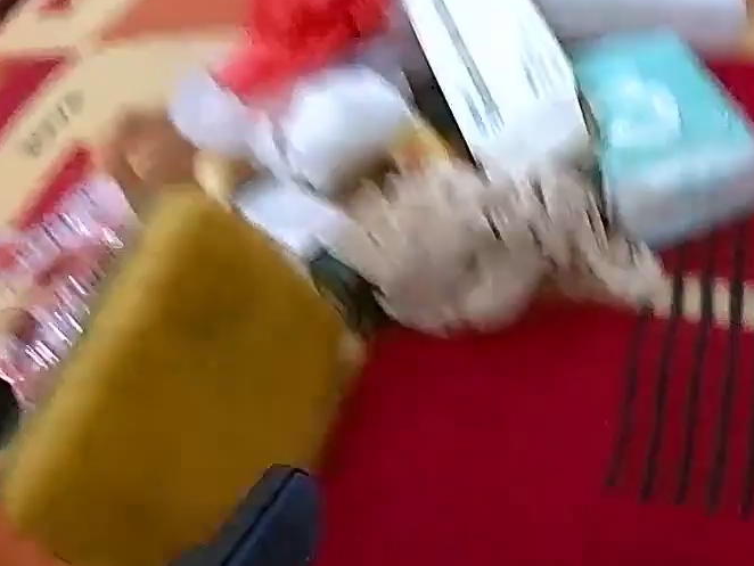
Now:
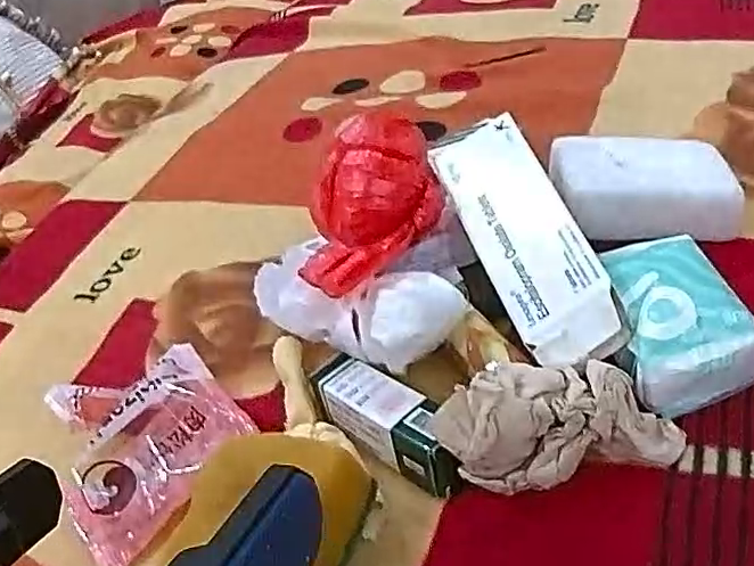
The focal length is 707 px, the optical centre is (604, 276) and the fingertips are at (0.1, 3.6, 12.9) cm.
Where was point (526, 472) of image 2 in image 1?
[457, 303]
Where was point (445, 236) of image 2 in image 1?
[393, 42]
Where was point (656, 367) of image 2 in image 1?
[629, 182]
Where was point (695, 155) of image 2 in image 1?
out of view
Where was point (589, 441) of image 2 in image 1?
[542, 269]
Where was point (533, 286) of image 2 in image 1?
[486, 88]
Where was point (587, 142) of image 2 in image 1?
out of view
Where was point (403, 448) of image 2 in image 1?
[323, 281]
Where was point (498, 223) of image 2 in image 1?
[450, 19]
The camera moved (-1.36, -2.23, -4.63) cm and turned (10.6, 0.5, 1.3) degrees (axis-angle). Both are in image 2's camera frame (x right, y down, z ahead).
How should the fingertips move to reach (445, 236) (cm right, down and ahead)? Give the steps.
Match in image 1: (393, 42)
Lens distortion: too large to triangulate
Depth by eye: about 31.4 cm
Right of the camera = (x - centre x) * depth / focal length = (445 - 604) * 31.4 / 707 = -7.1 cm
Down from the camera = (y - centre y) * depth / focal length = (236 - 276) * 31.4 / 707 = -1.8 cm
Offset = (right, down, depth) - fingertips = (-7.1, -1.8, 31.4) - (0.1, 3.6, 12.9) = (-7.2, -5.4, 18.5) cm
If I closed now, would that point be between the fingertips? no
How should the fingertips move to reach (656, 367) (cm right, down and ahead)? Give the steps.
Match in image 1: (629, 182)
Lens distortion: small
Corrected for the turn = (629, 182) rotated by (-10.6, -0.5, -1.3) degrees = (622, 313)
Parallax in y = 313 - 367 = -54 px
Pixels from centre = 313 - 276 = 37 px
Depth = (focal length * move down - pixels from centre * move ahead) / parallax = (707 * (-2.23) - 37 * (-4.63)) / (-54) = (-1576.61 - (-171.31)) / (-54) = -1405.3 / (-54) = 26.0 cm
Right of the camera = (x - centre x) * depth / focal length = (656 - 604) * 26.0 / 707 = 1.9 cm
Down from the camera = (y - centre y) * depth / focal length = (367 - 276) * 26.0 / 707 = 3.3 cm
Offset = (right, down, depth) - fingertips = (1.9, 3.3, 26.0) - (0.1, 3.6, 12.9) = (1.8, -0.3, 13.1) cm
If I closed now, would that point be between the fingertips? no
